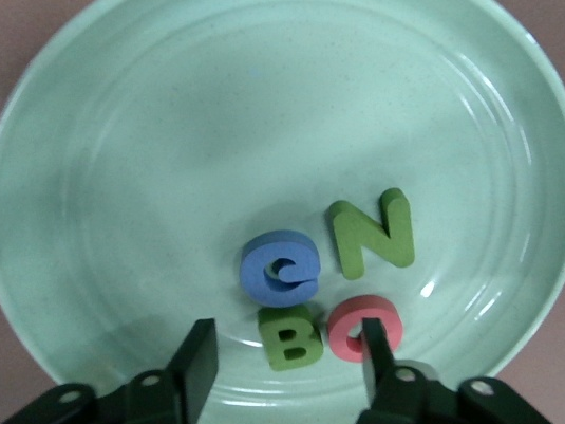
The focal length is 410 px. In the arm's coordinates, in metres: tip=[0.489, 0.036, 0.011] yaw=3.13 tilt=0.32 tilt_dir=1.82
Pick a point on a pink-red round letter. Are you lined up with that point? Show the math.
Pink-red round letter: at (340, 333)
Going straight down, the gripper lands at: (287, 328)
Error right in the image ~ 0.023 m
Error up in the image ~ -0.007 m
Image right, in the arm's axes = (cos(yaw), sin(yaw)) = (cos(3.13), sin(3.13)) = (-1.000, 0.012)
Image up, in the arm's axes = (-sin(yaw), cos(yaw)) = (-0.012, -1.000)
Move = error right * image right + error up * image up = 0.023 * (-1.000, 0.012) + (-0.007) * (-0.012, -1.000) = (-0.023, 0.007) m
Goal = tip + move = (0.489, 0.036) + (-0.023, 0.007) = (0.466, 0.043) m
Length of the move = sqrt((-0.023)**2 + 0.007**2) = 0.024 m
Lined up (within 0.02 m)? 0.024 >= 0.02, so no
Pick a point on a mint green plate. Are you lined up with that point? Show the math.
Mint green plate: at (102, 71)
Going straight down, the gripper lands at: (287, 328)
Error right in the image ~ -0.049 m
Error up in the image ~ 0.104 m
Image right, in the arm's axes = (cos(yaw), sin(yaw)) = (cos(3.13), sin(3.13)) = (-1.000, 0.012)
Image up, in the arm's axes = (-sin(yaw), cos(yaw)) = (-0.012, -1.000)
Move = error right * image right + error up * image up = -0.049 * (-1.000, 0.012) + 0.104 * (-0.012, -1.000) = (0.048, -0.105) m
Goal = tip + move = (0.489, 0.036) + (0.048, -0.105) = (0.537, -0.069) m
Length of the move = sqrt(0.048**2 + (-0.105)**2) = 0.115 m
Lined up (within 0.02 m)? 0.115 >= 0.02, so no
